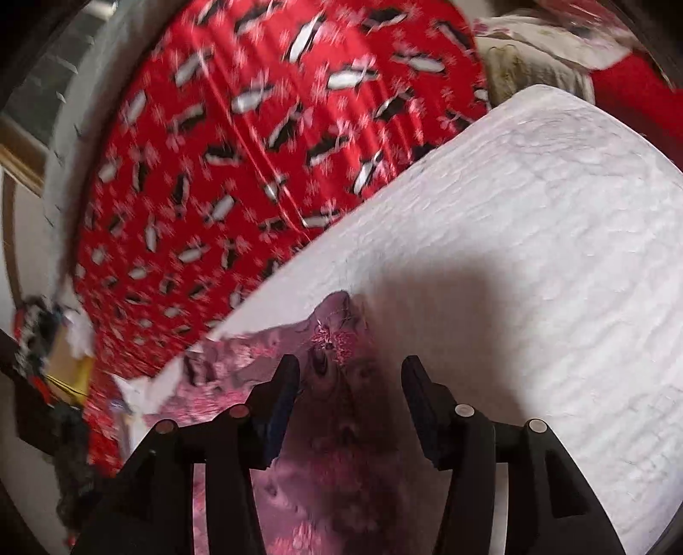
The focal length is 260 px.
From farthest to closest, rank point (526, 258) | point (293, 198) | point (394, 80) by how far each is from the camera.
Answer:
point (293, 198), point (394, 80), point (526, 258)

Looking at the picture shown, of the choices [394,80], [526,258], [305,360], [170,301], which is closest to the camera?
[526,258]

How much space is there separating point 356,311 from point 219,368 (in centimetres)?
15.5

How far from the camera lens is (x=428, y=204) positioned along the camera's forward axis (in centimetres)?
17.5

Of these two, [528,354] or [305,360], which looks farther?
[305,360]

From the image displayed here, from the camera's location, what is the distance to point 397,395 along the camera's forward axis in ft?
0.41

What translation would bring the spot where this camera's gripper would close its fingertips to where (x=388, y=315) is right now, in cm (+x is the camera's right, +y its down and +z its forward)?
(2.4, -2.2, 2.5)

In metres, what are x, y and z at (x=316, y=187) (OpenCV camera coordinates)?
(-0.033, -0.117, 0.277)

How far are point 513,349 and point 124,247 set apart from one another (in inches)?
17.26

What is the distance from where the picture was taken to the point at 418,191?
19.0 centimetres

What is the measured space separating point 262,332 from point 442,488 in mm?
174

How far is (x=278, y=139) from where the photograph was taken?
22.8cm

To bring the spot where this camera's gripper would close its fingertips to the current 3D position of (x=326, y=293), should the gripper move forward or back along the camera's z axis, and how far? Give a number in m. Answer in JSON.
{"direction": "forward", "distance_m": 0.073}

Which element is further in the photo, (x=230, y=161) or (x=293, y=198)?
(x=293, y=198)

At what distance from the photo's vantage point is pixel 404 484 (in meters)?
0.10

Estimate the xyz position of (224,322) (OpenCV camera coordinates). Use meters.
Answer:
(-0.165, 0.042, 0.328)

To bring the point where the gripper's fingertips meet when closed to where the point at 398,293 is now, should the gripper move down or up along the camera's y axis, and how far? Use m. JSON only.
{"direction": "up", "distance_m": 0.035}

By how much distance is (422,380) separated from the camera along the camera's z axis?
0.304 ft

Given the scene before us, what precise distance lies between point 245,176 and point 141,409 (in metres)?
0.68

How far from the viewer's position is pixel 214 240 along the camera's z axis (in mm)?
303

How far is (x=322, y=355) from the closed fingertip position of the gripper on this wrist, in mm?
21

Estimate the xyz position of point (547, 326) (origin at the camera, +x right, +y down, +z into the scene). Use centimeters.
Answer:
(9.0, 1.6, 9.1)

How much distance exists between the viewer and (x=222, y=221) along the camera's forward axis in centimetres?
28.6

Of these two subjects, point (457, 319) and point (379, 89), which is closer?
point (457, 319)

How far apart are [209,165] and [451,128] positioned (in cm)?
27.0

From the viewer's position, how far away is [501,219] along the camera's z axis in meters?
0.13

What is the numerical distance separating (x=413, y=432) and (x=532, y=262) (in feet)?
0.34
